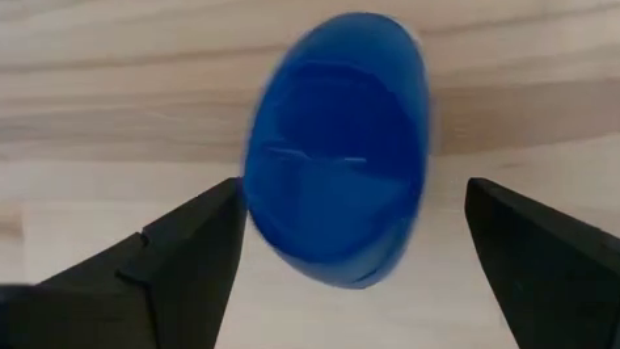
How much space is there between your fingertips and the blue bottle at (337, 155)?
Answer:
2.4 centimeters.
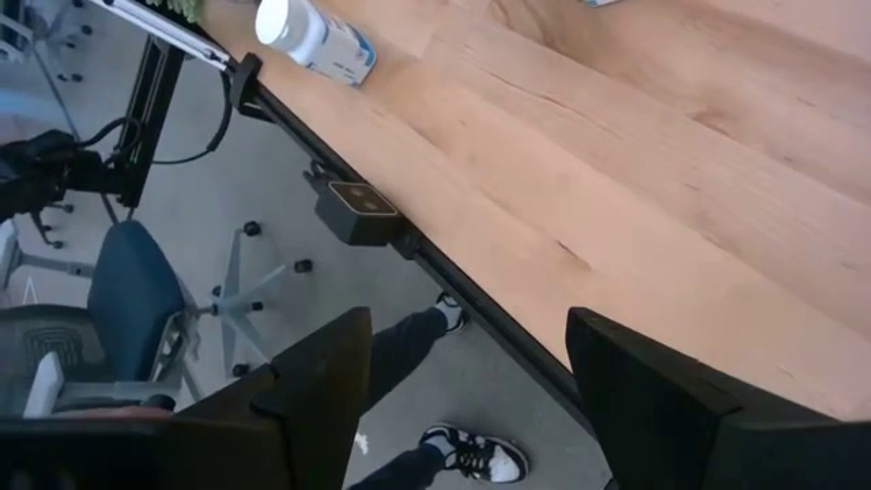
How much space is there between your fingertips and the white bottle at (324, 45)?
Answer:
29.0 centimeters.
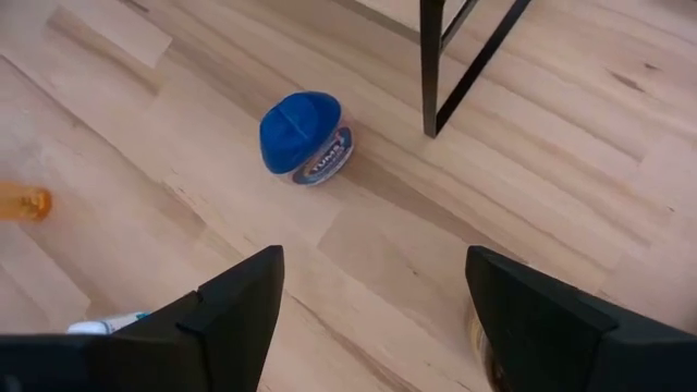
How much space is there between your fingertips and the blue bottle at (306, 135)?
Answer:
15.2 centimeters.
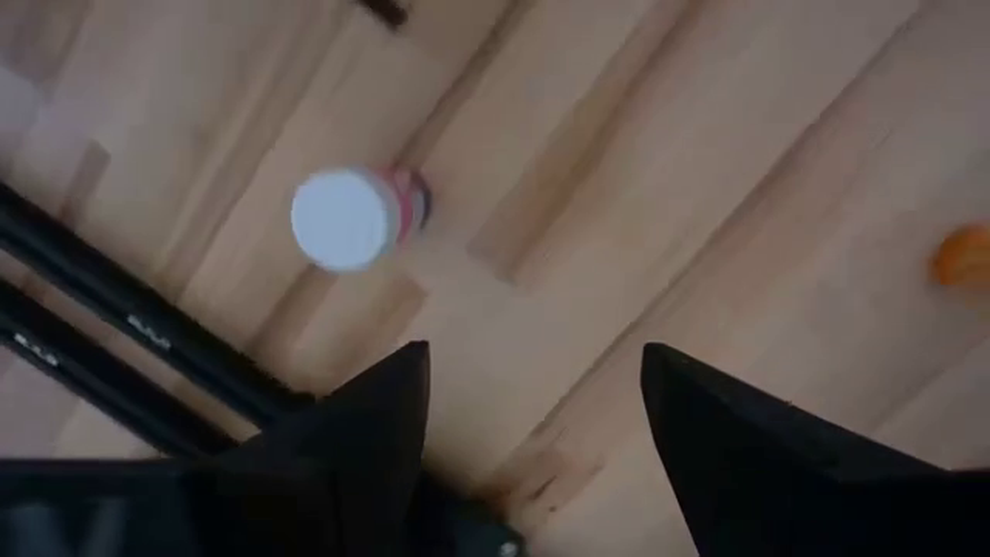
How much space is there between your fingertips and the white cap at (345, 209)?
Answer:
10.6 centimeters.
